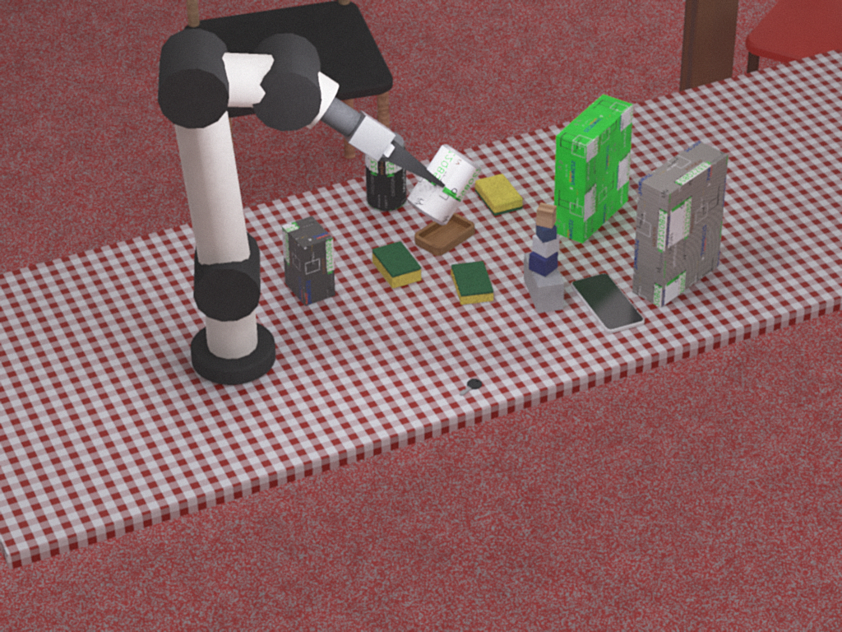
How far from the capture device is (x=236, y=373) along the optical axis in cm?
371.2

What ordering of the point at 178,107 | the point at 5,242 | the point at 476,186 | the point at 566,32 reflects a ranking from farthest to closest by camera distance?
the point at 566,32 → the point at 5,242 → the point at 476,186 → the point at 178,107

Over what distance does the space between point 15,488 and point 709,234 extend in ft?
4.114

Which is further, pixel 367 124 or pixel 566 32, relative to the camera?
pixel 566 32

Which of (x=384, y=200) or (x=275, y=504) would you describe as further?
(x=275, y=504)

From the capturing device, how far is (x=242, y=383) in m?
3.732

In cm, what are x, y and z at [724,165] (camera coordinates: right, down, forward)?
(51.3, -25.4, 383.4)

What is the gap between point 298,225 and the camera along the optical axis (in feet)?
12.695

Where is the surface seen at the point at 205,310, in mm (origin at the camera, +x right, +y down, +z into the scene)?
(-347, -9, 3643)

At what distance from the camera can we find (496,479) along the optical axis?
4.925m

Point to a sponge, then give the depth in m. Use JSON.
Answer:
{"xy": [472, 282], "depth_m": 3.904}

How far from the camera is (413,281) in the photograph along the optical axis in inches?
155.19

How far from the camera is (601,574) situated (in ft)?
15.387

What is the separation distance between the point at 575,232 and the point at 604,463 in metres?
1.055

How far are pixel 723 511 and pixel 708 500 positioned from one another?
1.74 inches

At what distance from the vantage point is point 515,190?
4121 mm

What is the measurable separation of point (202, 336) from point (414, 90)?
250.0 cm

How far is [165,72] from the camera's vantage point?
133.52 inches
